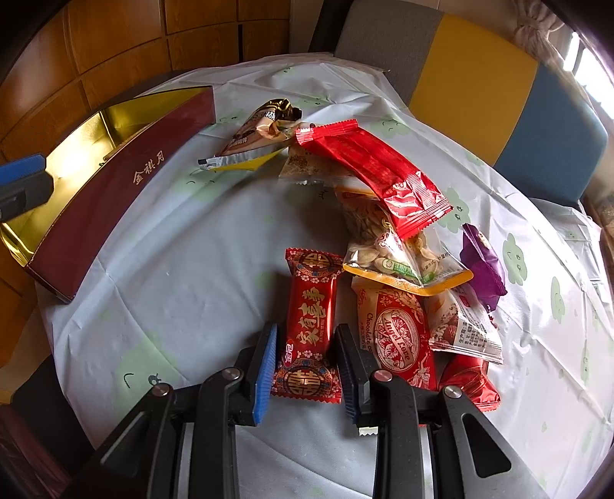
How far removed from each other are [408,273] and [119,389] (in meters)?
0.182

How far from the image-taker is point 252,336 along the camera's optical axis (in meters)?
0.121

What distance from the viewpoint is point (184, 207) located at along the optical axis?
6.64 inches

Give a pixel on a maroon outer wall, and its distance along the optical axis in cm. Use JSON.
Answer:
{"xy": [114, 200], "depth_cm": 14.0}

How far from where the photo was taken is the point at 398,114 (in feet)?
0.959

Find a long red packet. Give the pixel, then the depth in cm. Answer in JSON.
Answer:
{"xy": [376, 172], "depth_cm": 14.2}

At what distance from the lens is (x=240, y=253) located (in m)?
0.146

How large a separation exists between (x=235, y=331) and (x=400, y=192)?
0.129 metres

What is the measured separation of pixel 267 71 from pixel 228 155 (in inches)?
14.51

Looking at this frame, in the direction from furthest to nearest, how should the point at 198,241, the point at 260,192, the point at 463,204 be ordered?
the point at 463,204, the point at 260,192, the point at 198,241

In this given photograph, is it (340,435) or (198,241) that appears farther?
(198,241)

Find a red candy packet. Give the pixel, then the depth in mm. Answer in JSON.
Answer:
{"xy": [311, 307], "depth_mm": 116}

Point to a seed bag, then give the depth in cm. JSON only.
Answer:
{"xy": [391, 245], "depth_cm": 12.2}

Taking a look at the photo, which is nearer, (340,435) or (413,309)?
(340,435)

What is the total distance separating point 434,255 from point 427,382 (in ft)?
0.248

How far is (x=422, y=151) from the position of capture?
0.230 m

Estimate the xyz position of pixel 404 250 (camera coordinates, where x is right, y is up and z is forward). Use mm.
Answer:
(56, 10, 125)

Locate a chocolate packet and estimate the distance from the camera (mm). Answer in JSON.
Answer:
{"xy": [395, 338], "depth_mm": 112}

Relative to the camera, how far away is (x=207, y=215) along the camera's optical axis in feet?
0.535

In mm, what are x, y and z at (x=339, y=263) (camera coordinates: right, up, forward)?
(19, 2, 128)

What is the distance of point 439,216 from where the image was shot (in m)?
0.139

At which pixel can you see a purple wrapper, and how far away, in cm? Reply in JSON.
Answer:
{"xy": [481, 264], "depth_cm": 11.6}

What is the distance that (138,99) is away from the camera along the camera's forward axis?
22.0 cm
